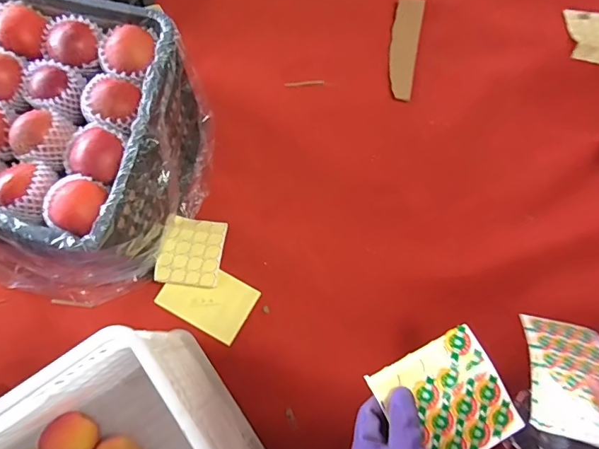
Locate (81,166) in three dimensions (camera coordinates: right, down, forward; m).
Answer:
(-0.311, -0.082, 0.614)

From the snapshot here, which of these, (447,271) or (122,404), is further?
(447,271)

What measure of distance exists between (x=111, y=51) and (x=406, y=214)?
0.61 metres

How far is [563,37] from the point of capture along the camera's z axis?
976 millimetres

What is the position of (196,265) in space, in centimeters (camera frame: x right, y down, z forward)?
(-19.5, 7.9, 81.0)

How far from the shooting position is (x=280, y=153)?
2.997 feet

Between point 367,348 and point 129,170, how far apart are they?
0.54 meters

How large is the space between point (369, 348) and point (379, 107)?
0.52 meters

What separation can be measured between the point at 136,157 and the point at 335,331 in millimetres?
480

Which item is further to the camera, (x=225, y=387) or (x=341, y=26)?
(x=341, y=26)

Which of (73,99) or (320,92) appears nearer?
(73,99)

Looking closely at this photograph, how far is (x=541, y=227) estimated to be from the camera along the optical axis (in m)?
0.91

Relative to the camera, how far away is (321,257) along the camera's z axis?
86.0 cm

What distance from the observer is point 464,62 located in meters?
0.95

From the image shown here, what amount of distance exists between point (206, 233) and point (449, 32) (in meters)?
0.69

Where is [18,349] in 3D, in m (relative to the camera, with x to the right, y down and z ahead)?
(-0.534, 0.239, 0.806)

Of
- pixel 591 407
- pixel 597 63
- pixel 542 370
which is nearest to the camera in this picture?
pixel 591 407

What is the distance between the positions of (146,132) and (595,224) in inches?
35.45

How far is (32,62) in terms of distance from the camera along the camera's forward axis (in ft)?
2.17

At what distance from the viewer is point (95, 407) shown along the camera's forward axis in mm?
773

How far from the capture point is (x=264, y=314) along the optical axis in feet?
2.72

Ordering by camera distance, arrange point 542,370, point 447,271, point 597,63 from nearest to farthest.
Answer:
1. point 542,370
2. point 447,271
3. point 597,63

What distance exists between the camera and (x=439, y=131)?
94.4 cm
